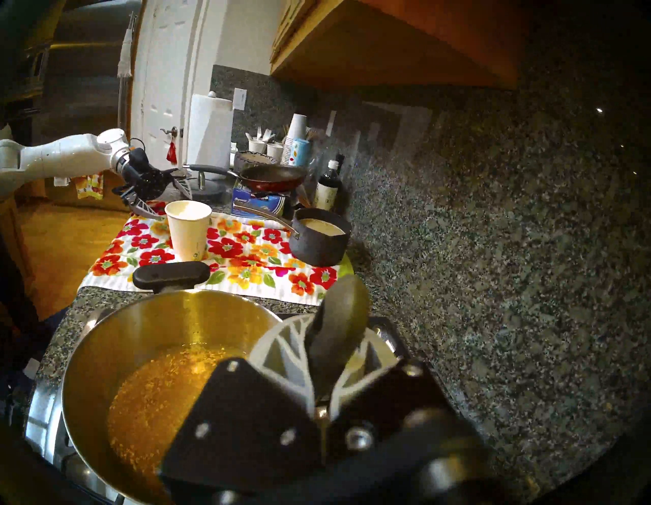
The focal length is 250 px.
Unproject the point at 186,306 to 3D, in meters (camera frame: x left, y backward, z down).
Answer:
(0.139, -0.246, 0.058)

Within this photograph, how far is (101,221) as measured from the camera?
6.199 ft

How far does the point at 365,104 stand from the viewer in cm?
79.5

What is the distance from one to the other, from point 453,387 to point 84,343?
485 millimetres

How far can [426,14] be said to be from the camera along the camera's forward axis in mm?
233

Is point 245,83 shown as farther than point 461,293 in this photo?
Yes

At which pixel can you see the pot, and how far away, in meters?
[140,335], 0.209 meters

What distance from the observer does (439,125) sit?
0.461 meters

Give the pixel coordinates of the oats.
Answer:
(155, 398)

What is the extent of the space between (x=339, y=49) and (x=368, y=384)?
0.581m

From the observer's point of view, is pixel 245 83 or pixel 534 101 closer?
pixel 534 101

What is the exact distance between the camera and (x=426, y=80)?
18.67 inches

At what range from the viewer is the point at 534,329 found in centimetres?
26.7

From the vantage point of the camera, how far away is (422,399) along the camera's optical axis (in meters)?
0.065

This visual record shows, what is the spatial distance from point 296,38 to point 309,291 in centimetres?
58.2

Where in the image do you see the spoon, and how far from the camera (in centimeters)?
(337, 324), 8.8 centimeters

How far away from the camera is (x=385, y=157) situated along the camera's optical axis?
64.8 cm

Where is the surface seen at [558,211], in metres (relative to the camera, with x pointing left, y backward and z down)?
(-0.286, -0.251, -0.047)

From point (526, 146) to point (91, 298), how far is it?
2.295 feet

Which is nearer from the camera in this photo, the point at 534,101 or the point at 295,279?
the point at 534,101
